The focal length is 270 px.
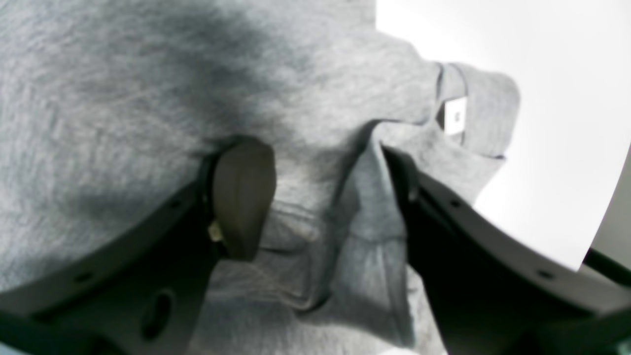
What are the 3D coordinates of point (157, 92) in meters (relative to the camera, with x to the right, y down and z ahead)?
(-0.051, -0.027, 0.086)

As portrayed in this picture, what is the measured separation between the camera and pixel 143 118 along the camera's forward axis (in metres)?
0.087

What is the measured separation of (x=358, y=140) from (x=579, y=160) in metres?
0.155

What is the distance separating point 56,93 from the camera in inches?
3.07

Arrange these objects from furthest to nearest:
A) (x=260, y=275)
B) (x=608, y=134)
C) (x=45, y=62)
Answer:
(x=608, y=134)
(x=260, y=275)
(x=45, y=62)

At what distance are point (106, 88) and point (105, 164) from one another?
24 mm

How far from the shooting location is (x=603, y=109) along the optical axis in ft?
0.508

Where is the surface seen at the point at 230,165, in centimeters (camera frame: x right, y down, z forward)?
(-2.7, -0.4, 8.3)

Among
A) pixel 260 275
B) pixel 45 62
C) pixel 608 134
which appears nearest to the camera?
pixel 45 62

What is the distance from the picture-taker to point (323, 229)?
10.7cm

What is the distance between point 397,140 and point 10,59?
0.126 m

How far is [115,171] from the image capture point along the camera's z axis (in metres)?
0.089

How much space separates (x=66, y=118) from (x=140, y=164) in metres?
0.023

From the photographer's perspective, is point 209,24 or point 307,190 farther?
point 307,190

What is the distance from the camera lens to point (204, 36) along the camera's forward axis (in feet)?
0.273

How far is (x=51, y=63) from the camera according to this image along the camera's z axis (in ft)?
0.248

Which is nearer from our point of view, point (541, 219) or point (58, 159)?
point (58, 159)

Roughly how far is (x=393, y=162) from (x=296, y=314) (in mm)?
75

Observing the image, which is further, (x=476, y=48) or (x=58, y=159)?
(x=476, y=48)

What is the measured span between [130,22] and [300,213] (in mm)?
82

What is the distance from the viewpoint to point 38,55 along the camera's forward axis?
0.075 metres

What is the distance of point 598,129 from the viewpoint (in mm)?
159

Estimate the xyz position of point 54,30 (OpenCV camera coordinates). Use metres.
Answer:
(-0.073, -0.041, 0.074)
